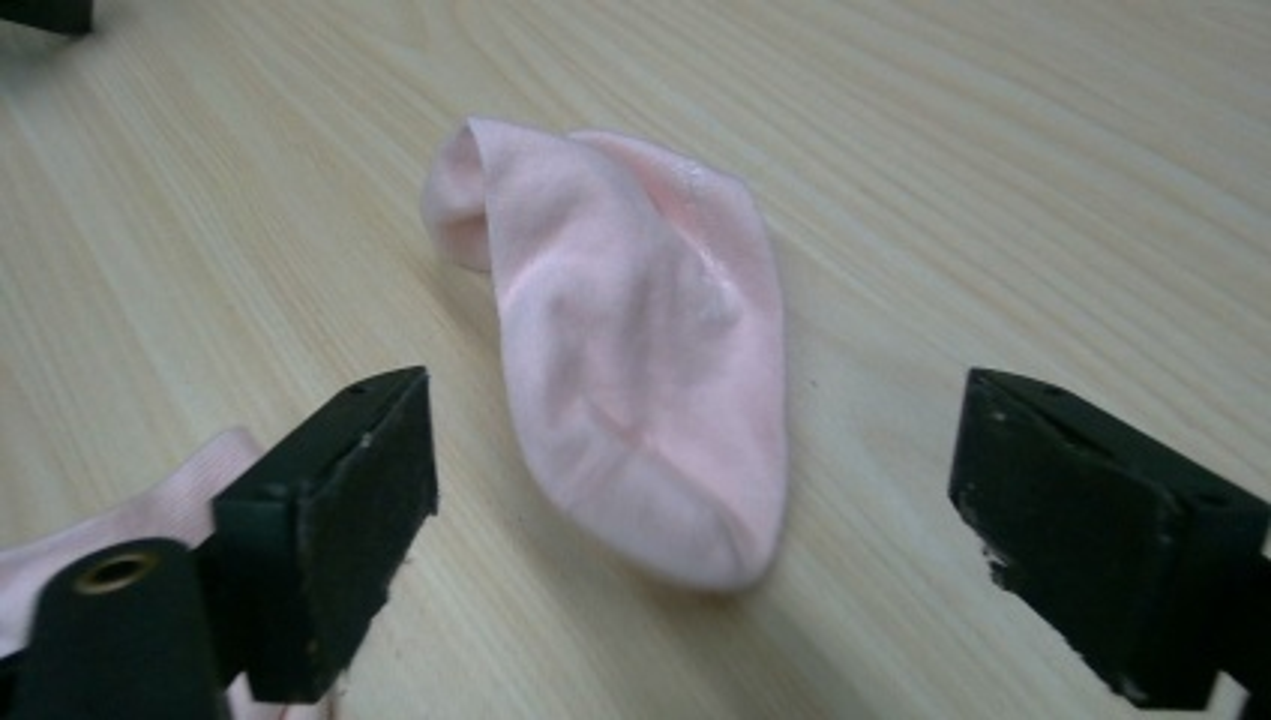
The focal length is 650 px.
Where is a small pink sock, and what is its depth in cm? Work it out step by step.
Pixel: (616, 238)
Endpoints: (556, 136), (747, 583)
Apparent size = sqrt((747 - 556)^2 + (583 - 136)^2) = 486 px
Actual size ≈ 11.0 cm
Distance = focal length * actual size / apparent size = 650 * 11.0 / 486 = 14.7 cm
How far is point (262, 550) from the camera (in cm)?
6.2
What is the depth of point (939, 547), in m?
0.150
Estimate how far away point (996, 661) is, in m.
0.140
